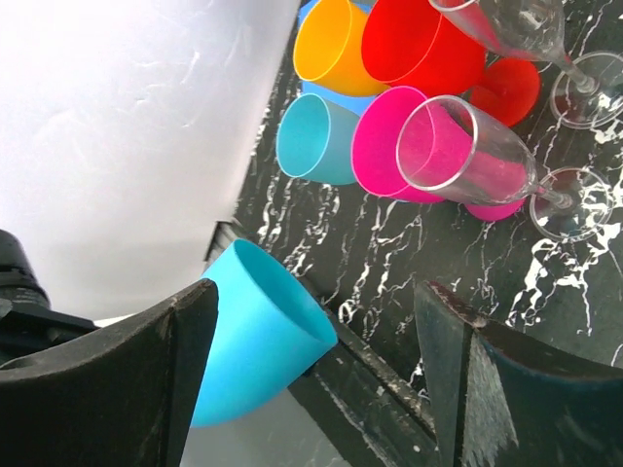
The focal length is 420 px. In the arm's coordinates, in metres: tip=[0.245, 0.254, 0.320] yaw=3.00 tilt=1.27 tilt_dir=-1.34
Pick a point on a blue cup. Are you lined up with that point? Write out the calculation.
Blue cup: at (316, 126)
Where the gripper would land if lowered straight down: (606, 311)
Error right in the image ~ -0.204 m
Error up in the image ~ 0.198 m
Image right, in the arm's axes = (cos(yaw), sin(yaw)) = (cos(3.00), sin(3.00)) = (-0.990, 0.141)
Image up, in the arm's axes = (-sin(yaw), cos(yaw)) = (-0.141, -0.990)
Move = error right * image right + error up * image up = -0.204 * (-0.990, 0.141) + 0.198 * (-0.141, -0.990) = (0.174, -0.225) m
New position = tip + move = (0.245, 0.254) + (0.174, -0.225) = (0.419, 0.029) m
Distance to move = sqrt(0.174**2 + (-0.225)**2) = 0.284 m
Lined up (within 0.02 m)? 0.284 >= 0.02, so no
